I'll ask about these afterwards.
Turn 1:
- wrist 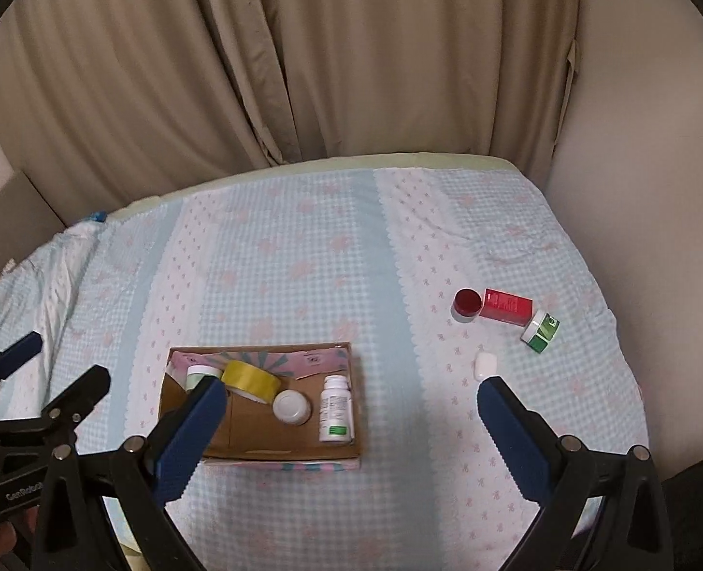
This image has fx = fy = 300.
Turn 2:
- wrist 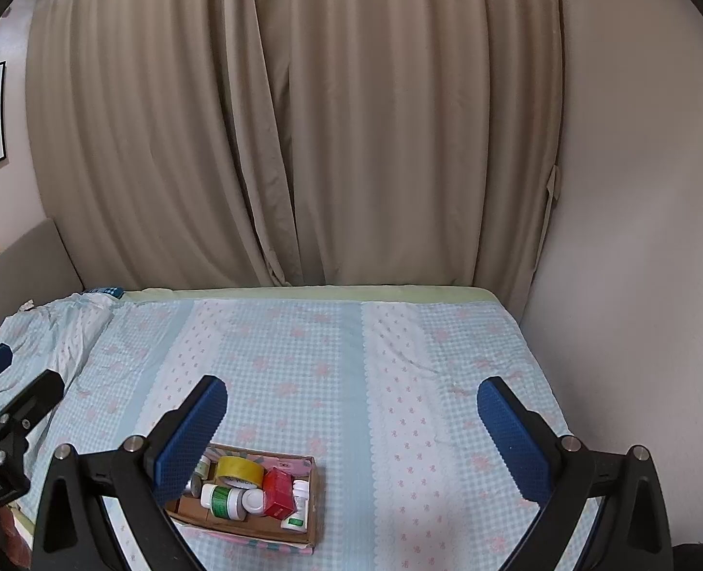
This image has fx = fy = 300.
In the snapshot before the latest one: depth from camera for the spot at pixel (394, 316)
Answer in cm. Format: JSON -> {"value_cm": 54.5}
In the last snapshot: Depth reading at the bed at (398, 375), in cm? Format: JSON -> {"value_cm": 72.1}
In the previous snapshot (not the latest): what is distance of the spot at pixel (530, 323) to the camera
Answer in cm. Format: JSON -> {"value_cm": 46.1}
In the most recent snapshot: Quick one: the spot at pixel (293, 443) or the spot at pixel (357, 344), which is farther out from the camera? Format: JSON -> {"value": "spot at pixel (357, 344)"}
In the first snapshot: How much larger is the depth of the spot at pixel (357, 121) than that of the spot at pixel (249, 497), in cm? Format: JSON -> {"value_cm": 42.0}
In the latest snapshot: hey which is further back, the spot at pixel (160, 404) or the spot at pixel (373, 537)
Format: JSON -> {"value": "spot at pixel (160, 404)"}
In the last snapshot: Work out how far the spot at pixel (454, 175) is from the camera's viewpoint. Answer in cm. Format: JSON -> {"value_cm": 85.5}
